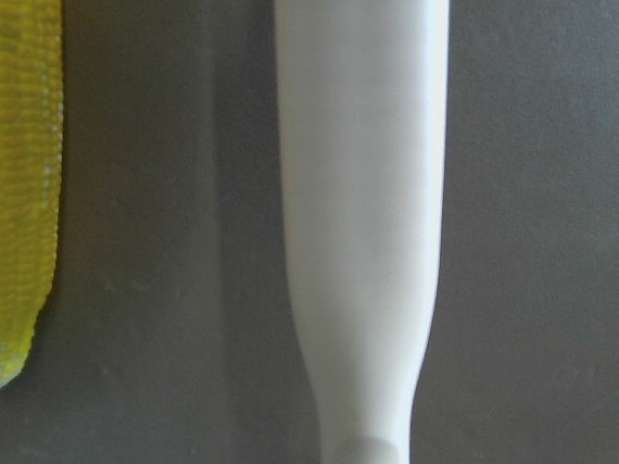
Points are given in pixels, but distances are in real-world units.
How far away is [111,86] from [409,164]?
0.136 meters

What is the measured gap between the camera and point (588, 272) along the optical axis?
0.753 feet

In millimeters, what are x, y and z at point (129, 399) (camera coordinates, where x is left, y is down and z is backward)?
(83, 77, -231)

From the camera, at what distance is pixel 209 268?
21.6 centimetres

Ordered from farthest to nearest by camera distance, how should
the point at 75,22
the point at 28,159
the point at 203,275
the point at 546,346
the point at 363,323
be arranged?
the point at 546,346, the point at 203,275, the point at 75,22, the point at 28,159, the point at 363,323

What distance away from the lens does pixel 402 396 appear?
0.373 ft

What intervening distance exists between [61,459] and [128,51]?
0.618 ft

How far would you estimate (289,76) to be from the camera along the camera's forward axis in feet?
0.367

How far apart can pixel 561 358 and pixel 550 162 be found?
9.7cm

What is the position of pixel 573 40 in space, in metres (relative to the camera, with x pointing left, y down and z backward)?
(-0.106, -0.077, -0.201)

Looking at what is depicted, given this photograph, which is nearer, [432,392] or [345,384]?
[345,384]

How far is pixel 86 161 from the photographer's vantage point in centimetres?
20.1

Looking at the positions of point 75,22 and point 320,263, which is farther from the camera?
point 75,22

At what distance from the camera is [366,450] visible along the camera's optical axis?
0.367ft

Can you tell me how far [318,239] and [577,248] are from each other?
0.166 m

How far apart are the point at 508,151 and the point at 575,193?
1.47 inches

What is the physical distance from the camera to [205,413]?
0.773 feet

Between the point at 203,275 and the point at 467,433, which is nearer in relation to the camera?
the point at 203,275

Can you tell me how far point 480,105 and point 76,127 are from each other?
6.35 inches

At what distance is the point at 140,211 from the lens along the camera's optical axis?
0.682 feet

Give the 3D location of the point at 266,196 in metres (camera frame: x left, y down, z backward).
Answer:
(0.018, -0.015, -0.209)

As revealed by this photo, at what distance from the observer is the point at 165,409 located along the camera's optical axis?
23.4 cm

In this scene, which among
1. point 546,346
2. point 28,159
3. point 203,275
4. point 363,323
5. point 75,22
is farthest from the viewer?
point 546,346
